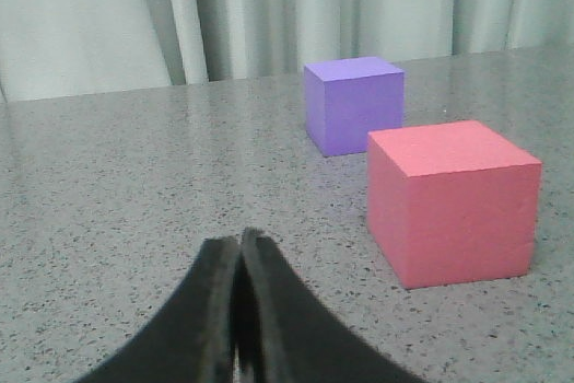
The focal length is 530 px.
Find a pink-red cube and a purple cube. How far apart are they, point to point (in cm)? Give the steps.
Pink-red cube: at (449, 200), depth ≈ 23.7 cm
Purple cube: at (352, 104), depth ≈ 39.3 cm
Difference across the image ≈ 5.6 cm
Depth difference = 39.3 − 23.7 = 15.6 cm
Distance = √(difference across the image² + depth difference²) = √(5.6² + 15.6²) = 16.6 cm
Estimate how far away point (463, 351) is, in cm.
21.3
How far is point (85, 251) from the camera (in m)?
0.309
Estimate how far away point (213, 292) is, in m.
0.086
